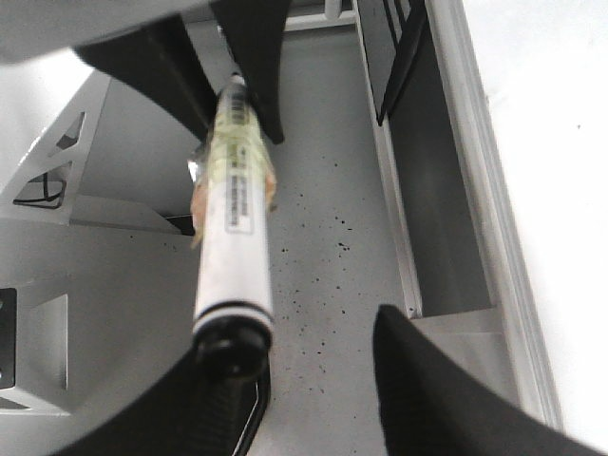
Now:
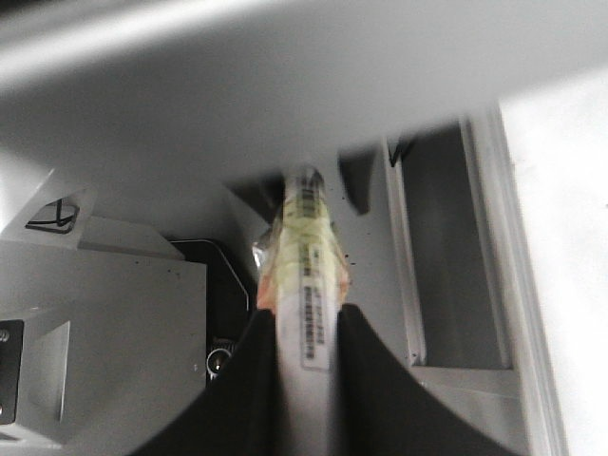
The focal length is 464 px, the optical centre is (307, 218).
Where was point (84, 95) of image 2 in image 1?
moved
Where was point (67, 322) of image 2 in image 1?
[65, 295]
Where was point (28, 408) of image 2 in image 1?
[29, 374]
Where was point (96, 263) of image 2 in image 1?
[89, 238]
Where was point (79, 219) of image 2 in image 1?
[67, 194]
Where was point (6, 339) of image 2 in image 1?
[1, 306]
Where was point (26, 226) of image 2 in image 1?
[13, 202]
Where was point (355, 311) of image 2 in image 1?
on the gripper
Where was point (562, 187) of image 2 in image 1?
[536, 114]
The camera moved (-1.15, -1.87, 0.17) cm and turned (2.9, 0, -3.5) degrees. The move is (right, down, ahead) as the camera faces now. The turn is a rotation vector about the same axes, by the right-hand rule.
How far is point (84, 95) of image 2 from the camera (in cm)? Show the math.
Same point in image 1: it moved, so can't triangulate
Depth by eye ≈ 7.5 cm
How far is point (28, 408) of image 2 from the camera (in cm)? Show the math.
Same point in image 1: (29, 374)
Lens distortion: small
Without the rotation = (29, 374) rotated by (-2.9, 0, 3.5) degrees = (14, 383)
Disparity in y = 383 - 408 = -25 px
Pixels from centre = 383 - 218 = 165 px
Depth = (focal length × move down - pixels from centre × move ahead) / disparity = (464 × (-1.87) - 165 × 0.17) / (-25) = (-867.68 - 28.05) / (-25) = -895.73 / (-25) = 35.8 cm
